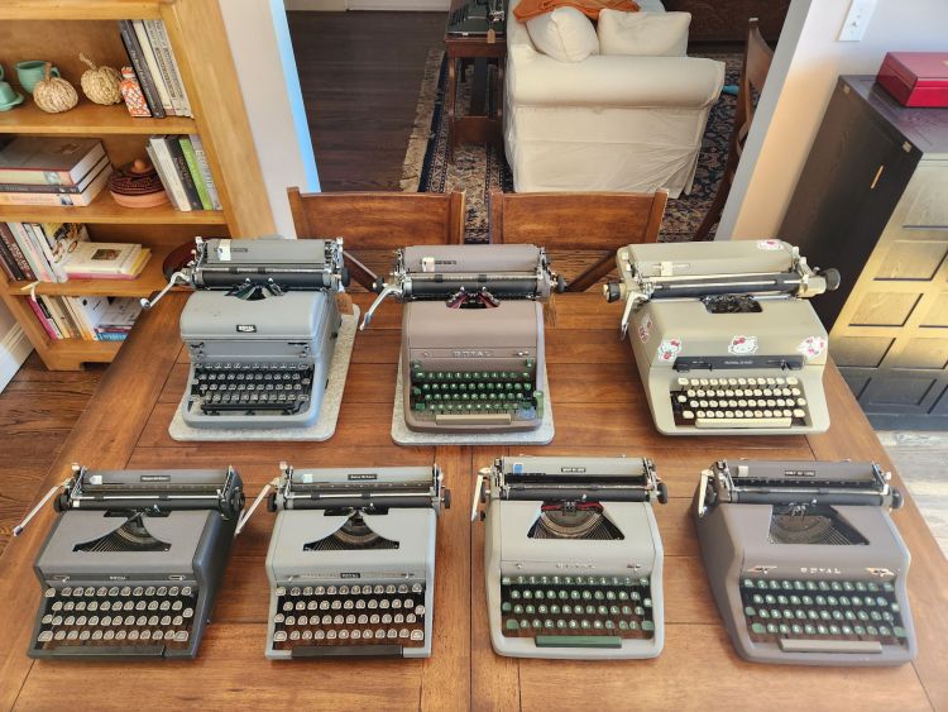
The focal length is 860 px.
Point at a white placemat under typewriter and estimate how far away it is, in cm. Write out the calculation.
Position in the image: (287, 434)
Edge pixels: (173, 439), (348, 371)
Span in pixels = √((348 − 173)² + (439 − 371)²) = 188 px
Actual span ≈ 38.5 cm
Distance from the camera = focal length × actual span ÷ span in pixels = 860 × 38.5 ÷ 188 = 176.1 cm
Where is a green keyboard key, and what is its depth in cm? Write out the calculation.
Position in the image: (578, 641)
Edge pixels: (534, 640), (621, 641)
Span in pixels = √((621 − 534)² + (641 − 640)²) = 87 px
Actual span ≈ 14.4 cm
Distance from the camera = focal length × actual span ÷ span in pixels = 860 × 14.4 ÷ 87 = 142.3 cm
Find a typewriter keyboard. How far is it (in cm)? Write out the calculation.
Position in the image: (823, 615)
Edge pixels: (745, 608), (901, 621)
Span in pixels = √((901 − 745)² + (621 − 608)²) = 157 px
Actual span ≈ 26.2 cm
Distance from the camera = focal length × actual span ÷ span in pixels = 860 × 26.2 ÷ 157 = 143.5 cm
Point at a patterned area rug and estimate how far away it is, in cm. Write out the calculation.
Position in the image: (496, 168)
Edge pixels: (407, 151), (723, 163)
Span in pixels = √((723 − 407)² + (163 − 151)²) = 316 px
Actual span ≈ 140.5 cm
Distance from the camera = focal length × actual span ÷ span in pixels = 860 × 140.5 ÷ 316 = 382.4 cm
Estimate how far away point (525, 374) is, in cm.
176.3
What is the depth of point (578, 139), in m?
3.380
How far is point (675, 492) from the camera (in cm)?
163.8
